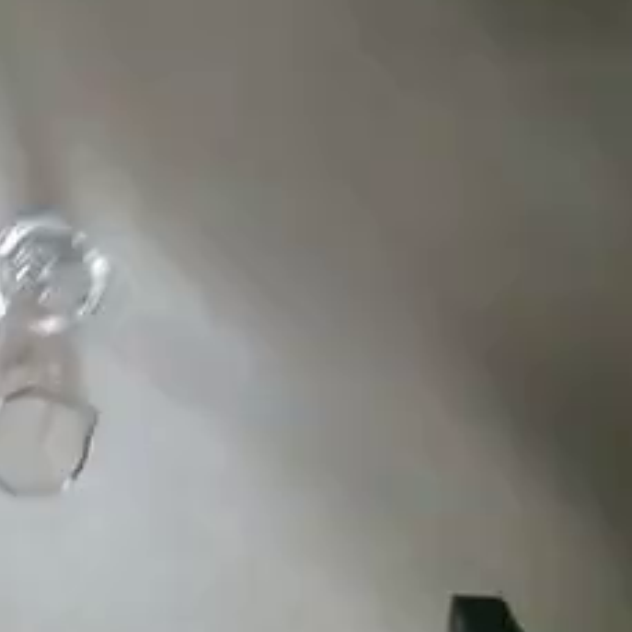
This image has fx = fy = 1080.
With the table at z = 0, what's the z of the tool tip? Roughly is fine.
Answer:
around 37 cm
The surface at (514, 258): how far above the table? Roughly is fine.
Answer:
around 0 cm
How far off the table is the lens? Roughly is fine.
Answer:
around 52 cm
